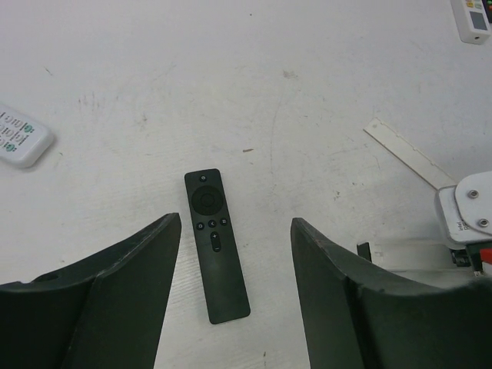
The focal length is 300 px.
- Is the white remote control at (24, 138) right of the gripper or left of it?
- left
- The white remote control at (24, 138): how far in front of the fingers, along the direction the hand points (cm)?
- 14.3 cm
